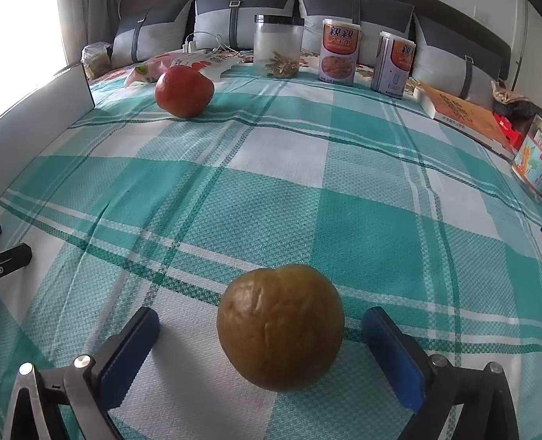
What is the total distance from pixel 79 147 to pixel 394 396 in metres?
0.380

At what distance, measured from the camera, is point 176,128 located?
0.228 m

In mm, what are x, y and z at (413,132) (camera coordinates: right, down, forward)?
(185, -117, 256)

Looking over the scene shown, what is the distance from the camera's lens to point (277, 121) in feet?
0.779

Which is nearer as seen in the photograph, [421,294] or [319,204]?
[421,294]

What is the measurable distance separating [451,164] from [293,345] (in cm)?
27.4

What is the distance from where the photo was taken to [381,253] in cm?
13.3

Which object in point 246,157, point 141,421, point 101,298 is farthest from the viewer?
point 246,157

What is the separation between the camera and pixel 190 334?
0.099m

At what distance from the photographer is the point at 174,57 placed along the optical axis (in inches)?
13.78

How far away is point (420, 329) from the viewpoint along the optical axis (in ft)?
0.332

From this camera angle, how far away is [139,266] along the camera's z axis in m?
0.121

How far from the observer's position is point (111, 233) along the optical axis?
136 mm

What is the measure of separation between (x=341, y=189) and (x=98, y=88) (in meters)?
0.668

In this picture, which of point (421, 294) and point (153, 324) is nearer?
point (153, 324)

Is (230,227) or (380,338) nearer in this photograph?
(380,338)

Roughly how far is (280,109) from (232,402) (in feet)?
0.910

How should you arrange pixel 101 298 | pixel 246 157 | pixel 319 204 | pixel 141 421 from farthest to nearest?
1. pixel 246 157
2. pixel 319 204
3. pixel 101 298
4. pixel 141 421

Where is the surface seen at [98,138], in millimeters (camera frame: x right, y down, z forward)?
(-215, -109, 231)

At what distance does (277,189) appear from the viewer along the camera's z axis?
0.541ft

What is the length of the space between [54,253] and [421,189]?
0.989 feet

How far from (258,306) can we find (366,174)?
0.499 feet

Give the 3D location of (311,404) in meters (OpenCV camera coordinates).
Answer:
(0.019, 0.079, 0.080)
